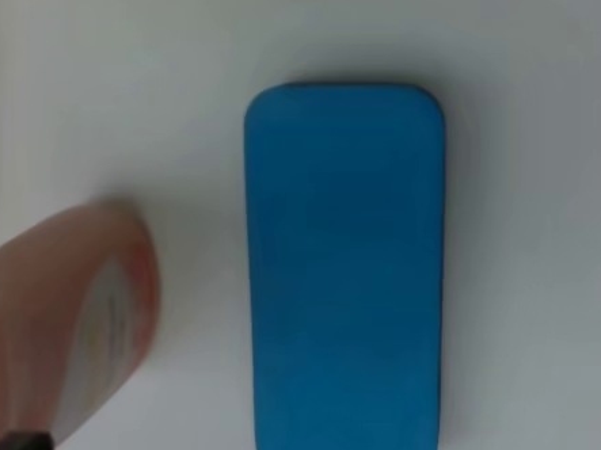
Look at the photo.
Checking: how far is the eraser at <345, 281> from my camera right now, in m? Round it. 0.21
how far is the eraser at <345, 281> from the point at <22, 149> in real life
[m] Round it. 0.10
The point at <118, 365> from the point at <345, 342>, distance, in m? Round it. 0.06
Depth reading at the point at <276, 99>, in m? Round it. 0.21
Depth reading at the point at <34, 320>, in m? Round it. 0.18
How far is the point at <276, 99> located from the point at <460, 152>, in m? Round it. 0.05
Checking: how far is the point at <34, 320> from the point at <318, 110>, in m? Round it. 0.08
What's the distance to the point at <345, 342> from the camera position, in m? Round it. 0.21
